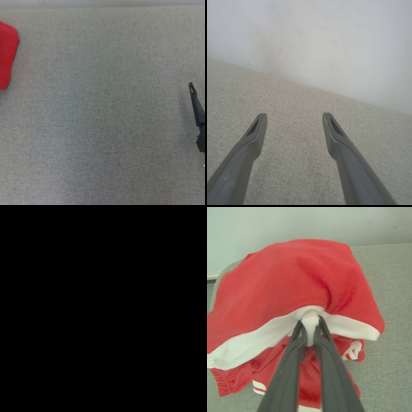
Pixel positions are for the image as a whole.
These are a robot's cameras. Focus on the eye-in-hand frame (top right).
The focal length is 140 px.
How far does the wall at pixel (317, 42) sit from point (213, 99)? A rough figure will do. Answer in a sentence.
The segment joining point (213, 99) and the wall at pixel (317, 42) has a length of 12 inches.
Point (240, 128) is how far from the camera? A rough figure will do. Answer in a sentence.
The camera is separated from point (240, 128) by 6 inches.
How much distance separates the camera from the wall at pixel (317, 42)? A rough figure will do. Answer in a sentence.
The estimated depth of the wall at pixel (317, 42) from the camera is 16 inches.
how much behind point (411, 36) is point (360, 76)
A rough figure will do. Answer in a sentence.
Relative to the camera, point (360, 76) is deeper than point (411, 36) by 3 inches.
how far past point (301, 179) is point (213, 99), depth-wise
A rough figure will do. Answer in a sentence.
The additional distance from the camera to point (213, 99), beyond point (301, 179), is 2 inches.
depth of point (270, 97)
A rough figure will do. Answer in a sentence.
The z-distance from the camera to point (270, 97) is 9 inches.
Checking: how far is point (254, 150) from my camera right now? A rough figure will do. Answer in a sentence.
From the viewpoint of this photo, point (254, 150) is 3 inches away.
